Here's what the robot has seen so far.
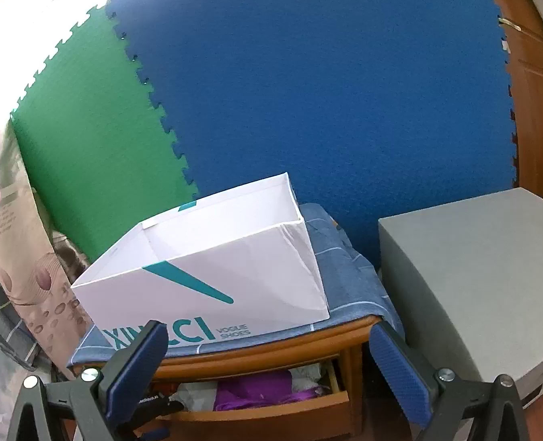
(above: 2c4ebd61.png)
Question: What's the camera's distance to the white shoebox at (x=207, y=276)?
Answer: 209 millimetres

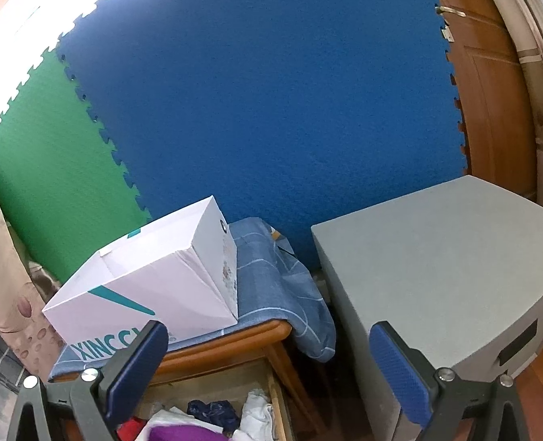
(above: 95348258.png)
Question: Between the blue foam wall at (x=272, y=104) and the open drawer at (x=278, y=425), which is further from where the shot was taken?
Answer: the blue foam wall

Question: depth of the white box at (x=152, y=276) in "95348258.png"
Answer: 235 millimetres

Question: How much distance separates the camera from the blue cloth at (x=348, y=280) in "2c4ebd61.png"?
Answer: 284 millimetres

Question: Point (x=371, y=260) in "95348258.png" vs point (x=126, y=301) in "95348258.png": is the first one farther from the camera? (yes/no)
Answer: yes

